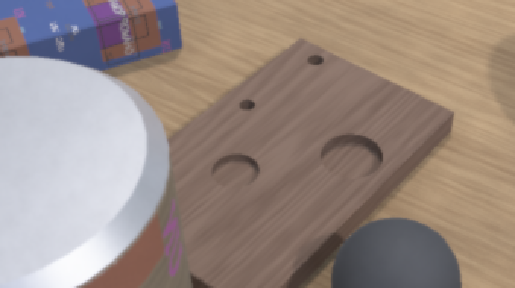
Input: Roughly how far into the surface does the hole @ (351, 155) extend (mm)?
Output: 5
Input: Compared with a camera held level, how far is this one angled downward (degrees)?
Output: 44
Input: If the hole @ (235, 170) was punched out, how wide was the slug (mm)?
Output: 17
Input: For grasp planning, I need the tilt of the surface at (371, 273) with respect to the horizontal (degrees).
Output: 38
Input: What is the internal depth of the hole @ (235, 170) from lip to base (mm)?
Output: 3
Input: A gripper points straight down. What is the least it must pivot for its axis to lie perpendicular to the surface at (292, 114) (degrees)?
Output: 0
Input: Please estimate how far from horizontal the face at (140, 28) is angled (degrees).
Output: 90
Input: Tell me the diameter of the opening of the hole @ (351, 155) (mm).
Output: 23
